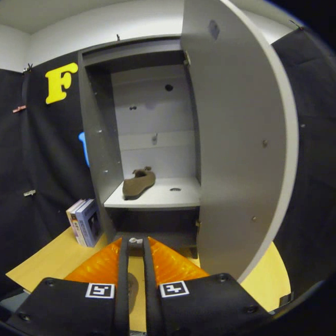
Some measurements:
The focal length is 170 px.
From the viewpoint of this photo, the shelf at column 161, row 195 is 59.1 cm away.
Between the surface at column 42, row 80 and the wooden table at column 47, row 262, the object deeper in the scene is the surface at column 42, row 80.
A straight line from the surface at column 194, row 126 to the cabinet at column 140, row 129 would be 24.8 cm long.
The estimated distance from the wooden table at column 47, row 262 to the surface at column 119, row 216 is 42.8 cm.
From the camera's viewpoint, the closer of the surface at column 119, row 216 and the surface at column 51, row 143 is the surface at column 119, row 216.
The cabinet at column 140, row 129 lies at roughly 75.0 cm from the camera.
